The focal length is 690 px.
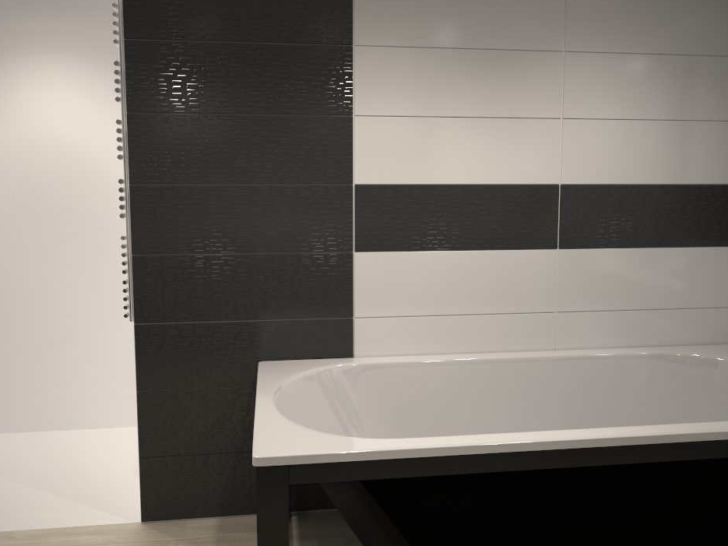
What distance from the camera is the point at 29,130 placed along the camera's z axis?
3.76 meters

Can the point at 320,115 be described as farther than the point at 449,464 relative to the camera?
Yes

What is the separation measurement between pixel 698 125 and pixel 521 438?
5.93 feet

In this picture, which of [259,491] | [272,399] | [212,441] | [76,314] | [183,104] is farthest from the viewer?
[76,314]

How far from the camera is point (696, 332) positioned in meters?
3.14

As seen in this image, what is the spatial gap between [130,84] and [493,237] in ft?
5.24

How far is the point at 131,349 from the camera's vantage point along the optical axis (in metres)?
3.99

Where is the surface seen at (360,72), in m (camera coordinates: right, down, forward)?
(-0.01, -0.81, 2.78)

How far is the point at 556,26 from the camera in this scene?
2864 mm

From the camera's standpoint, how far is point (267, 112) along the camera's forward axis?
109 inches

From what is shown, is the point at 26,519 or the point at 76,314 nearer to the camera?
the point at 26,519

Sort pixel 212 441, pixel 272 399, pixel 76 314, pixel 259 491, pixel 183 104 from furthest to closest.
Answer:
pixel 76 314 > pixel 212 441 > pixel 183 104 > pixel 272 399 > pixel 259 491

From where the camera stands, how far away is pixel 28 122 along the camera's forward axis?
148 inches

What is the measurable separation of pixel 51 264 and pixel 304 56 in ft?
6.71

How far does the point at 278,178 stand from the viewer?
280 centimetres

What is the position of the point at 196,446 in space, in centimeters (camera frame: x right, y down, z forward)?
(-70, 72, 290)

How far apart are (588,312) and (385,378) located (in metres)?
0.96

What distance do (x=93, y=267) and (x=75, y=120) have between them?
0.82m

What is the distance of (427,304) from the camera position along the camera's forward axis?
2954 millimetres

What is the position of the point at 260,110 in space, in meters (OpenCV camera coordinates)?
(-0.41, -0.65, 2.75)

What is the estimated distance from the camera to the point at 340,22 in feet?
9.01

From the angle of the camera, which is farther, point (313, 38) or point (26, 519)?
point (26, 519)

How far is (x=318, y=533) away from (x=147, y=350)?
1.01 metres
